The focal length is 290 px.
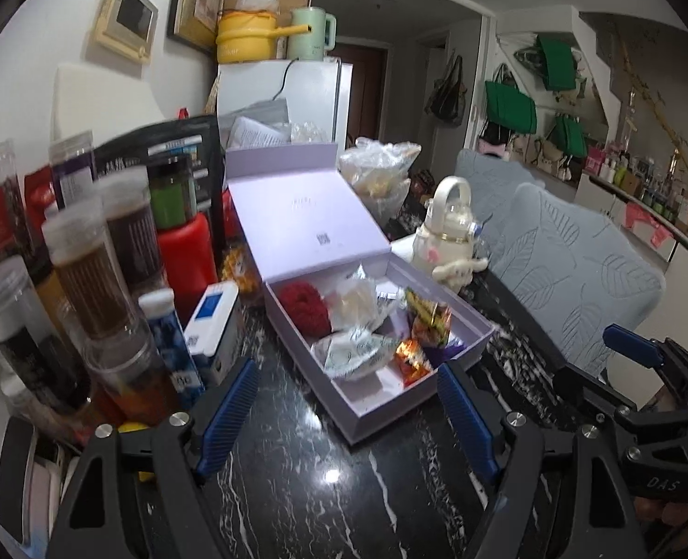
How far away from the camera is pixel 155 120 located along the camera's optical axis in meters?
0.452

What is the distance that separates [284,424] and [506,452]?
25.2 centimetres

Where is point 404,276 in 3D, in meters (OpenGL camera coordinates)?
(0.098, 0.005, -0.458)

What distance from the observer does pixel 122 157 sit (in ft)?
0.876

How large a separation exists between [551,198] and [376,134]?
3.620 meters

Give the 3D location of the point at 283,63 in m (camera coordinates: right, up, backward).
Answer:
(-0.218, 0.784, -0.796)

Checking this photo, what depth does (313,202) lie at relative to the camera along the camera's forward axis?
47.1cm

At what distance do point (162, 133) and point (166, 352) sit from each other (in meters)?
0.299

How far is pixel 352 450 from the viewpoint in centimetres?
24.7

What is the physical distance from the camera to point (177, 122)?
1.015 feet

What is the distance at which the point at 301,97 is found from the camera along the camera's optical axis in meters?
0.891

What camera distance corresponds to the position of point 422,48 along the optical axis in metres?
2.294

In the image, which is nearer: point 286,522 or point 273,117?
point 286,522

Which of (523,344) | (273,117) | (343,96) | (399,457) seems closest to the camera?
(399,457)

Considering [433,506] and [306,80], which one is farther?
[306,80]

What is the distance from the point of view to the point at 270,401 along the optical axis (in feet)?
0.937

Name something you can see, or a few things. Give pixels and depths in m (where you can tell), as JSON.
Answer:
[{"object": "box crowd jars", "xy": [86, 273]}, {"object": "red scrubber", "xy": [302, 305], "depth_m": 0.348}]

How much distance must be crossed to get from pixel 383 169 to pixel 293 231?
249mm
